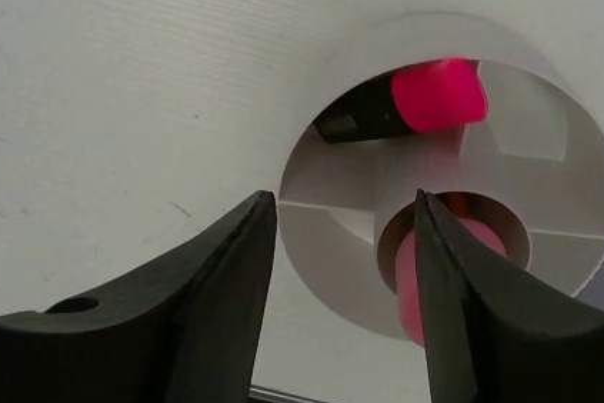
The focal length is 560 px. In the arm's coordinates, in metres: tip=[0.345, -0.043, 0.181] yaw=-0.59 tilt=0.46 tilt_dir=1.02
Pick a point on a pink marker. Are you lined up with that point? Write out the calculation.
Pink marker: pixel (439, 96)
Spot straight below the gripper: (357, 81)
Gap right in the picture ≈ 0.031 m
Gap up in the picture ≈ 0.006 m (measured parallel to the ground, though from here the point appears below the landing spot)
Picture right, in the arm's axes = (cos(yaw), sin(yaw)) = (cos(-0.59), sin(-0.59)) = (0.831, -0.556)
Picture up, in the arm's axes = (-sin(yaw), cos(yaw)) = (0.556, 0.831)
Move = gap right × picture right + gap up × picture up = 0.031 × (0.831, -0.556) + 0.006 × (0.556, 0.831) = (0.029, -0.012) m
Target = tip + move = (0.345, -0.043) + (0.029, -0.012) = (0.374, -0.055) m
Distance to move = √(0.029² + (-0.012)²) = 0.031 m
Lined up (within 0.02 m)? 0.031 ≥ 0.02, so no
